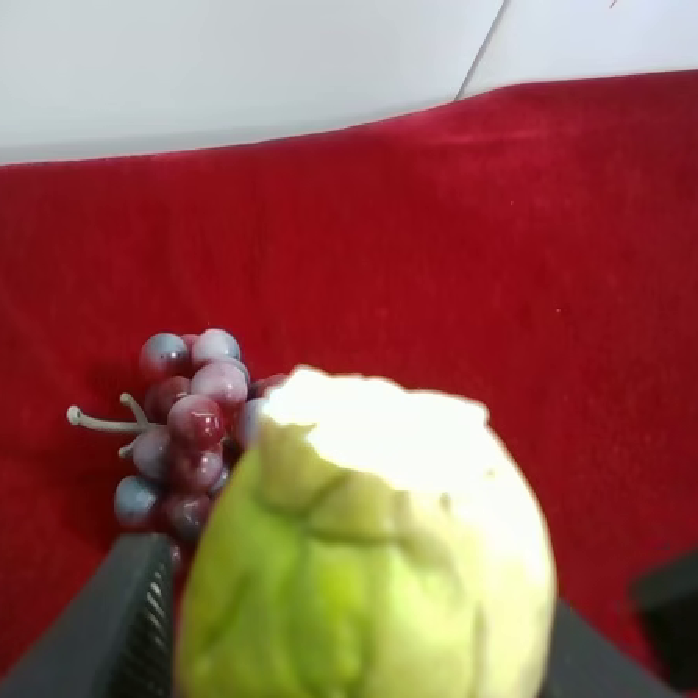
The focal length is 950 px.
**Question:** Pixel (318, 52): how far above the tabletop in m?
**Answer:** It's 0.022 metres up.

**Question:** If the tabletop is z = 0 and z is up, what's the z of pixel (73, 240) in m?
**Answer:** It's 0.000 metres up.

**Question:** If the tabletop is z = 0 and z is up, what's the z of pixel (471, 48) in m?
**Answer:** It's 0.020 metres up.

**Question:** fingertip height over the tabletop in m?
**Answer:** The tips are 0.209 metres up.

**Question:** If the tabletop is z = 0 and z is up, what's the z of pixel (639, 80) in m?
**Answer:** Its height is 0.000 metres.

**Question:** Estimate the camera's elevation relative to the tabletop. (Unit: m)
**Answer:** The camera is at 0.320 metres.

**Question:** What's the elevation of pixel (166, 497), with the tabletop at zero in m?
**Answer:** Its height is 0.031 metres.

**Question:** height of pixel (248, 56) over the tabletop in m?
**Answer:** It's 0.022 metres up.

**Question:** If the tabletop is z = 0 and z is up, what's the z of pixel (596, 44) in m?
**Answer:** Its height is 0.017 metres.

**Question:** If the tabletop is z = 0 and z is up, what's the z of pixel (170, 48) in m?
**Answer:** It's 0.029 metres up.

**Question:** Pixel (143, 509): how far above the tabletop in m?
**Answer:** It's 0.029 metres up.

